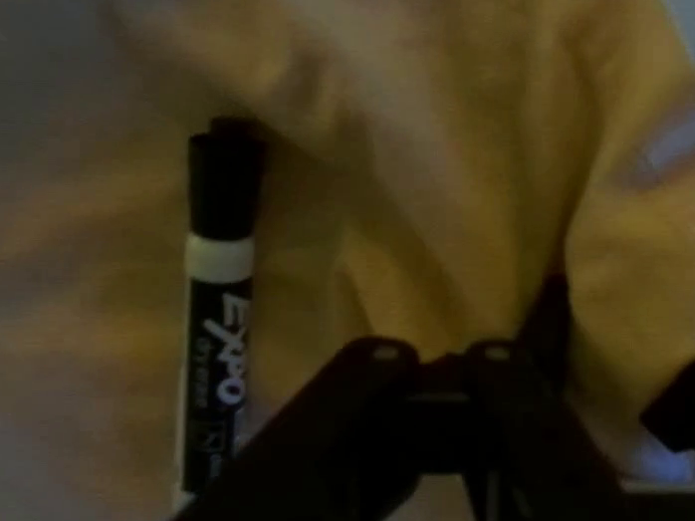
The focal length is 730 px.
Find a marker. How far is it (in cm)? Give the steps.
Position in the image: (227, 151)
Opposite edges: (186, 313), (247, 315)
Span in pixels = √((247 - 186)² + (315 - 313)²) = 61 px
True span ≈ 1.6 cm
Depth = focal length · true span / span in pixels = 730 · 1.6 / 61 = 19.1 cm
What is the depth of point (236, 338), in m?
0.196
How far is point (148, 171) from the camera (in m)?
0.199
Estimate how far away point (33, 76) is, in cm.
19.0
